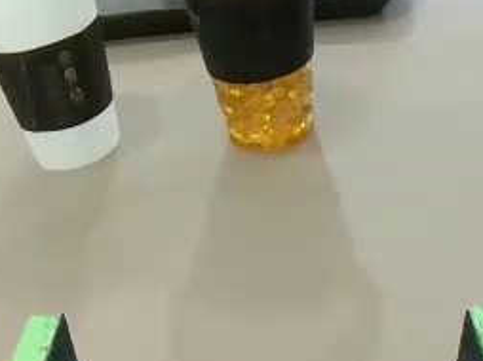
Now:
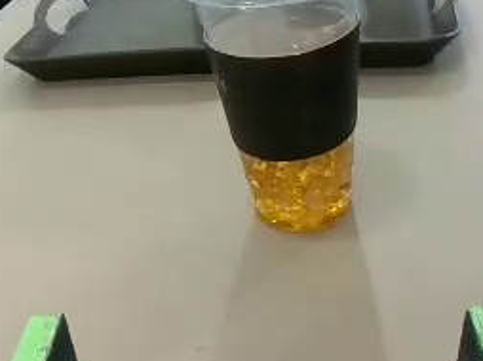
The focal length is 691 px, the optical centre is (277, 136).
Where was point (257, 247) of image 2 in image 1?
[229, 173]
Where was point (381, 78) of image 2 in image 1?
[336, 27]
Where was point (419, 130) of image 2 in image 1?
[371, 67]
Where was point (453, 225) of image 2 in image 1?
[403, 138]
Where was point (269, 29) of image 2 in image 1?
out of view
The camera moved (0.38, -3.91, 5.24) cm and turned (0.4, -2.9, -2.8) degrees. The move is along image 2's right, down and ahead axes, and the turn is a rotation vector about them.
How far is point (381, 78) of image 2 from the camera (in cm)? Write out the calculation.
Same point in image 1: (336, 27)
Lens distortion: small
With the camera's turn undone = (336, 27) rotated by (-0.4, 2.9, 2.8) degrees = (376, 35)
Shift in y = 35 - 78 = -43 px
Pixels from centre = 35 - 136 = -101 px
Depth = (focal length * move down - pixels from centre * move ahead) / shift = (691 * (-3.91) - (-101) * 5.24) / (-43) = (-2701.81 - (-529.24)) / (-43) = -2172.57 / (-43) = 50.5 cm
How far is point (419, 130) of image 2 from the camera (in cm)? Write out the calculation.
Same point in image 1: (371, 67)
Lens distortion: small
With the camera's turn undone = (371, 67) rotated by (-0.4, 2.9, 2.8) degrees = (410, 77)
Shift in y = 77 - 130 = -53 px
Pixels from centre = 77 - 136 = -59 px
Depth = (focal length * move down - pixels from centre * move ahead) / shift = (691 * (-3.91) - (-59) * 5.24) / (-53) = (-2701.81 - (-309.16)) / (-53) = -2392.65 / (-53) = 45.1 cm
